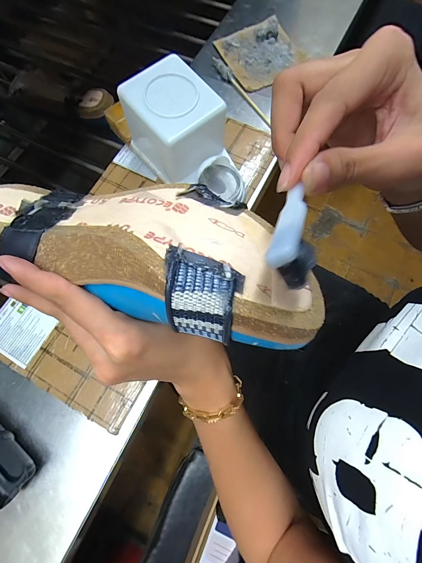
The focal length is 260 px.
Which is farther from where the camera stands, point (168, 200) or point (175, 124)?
point (175, 124)

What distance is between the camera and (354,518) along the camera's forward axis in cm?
15.3

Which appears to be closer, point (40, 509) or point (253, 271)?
point (253, 271)

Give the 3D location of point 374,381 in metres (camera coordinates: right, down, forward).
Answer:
(0.120, 0.073, 0.190)

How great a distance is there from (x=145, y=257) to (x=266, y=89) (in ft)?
1.632

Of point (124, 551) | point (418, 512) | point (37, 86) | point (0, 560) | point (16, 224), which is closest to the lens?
point (418, 512)

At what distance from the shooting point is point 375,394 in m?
0.183

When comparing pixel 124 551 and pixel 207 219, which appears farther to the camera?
pixel 124 551

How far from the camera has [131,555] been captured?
828 millimetres

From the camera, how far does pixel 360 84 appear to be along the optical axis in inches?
4.84

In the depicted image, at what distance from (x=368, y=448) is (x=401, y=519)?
3.6 centimetres

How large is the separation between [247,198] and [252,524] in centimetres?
38.6

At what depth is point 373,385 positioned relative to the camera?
18.8 cm

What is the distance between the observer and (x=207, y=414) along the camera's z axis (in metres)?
0.207

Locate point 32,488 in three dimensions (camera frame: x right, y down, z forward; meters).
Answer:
(-0.211, 0.244, 0.308)

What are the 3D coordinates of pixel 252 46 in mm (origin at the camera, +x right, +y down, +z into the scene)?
(80, -453, 502)

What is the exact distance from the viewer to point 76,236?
0.149 m

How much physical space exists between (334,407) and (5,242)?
25.3 cm

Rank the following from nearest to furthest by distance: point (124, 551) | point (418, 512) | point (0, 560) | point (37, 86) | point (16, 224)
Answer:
point (418, 512)
point (16, 224)
point (0, 560)
point (37, 86)
point (124, 551)

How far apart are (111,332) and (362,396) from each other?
0.585ft

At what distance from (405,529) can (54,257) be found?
0.231m

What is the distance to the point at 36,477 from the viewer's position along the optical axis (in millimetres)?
310

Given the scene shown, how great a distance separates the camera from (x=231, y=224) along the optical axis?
5.95 inches
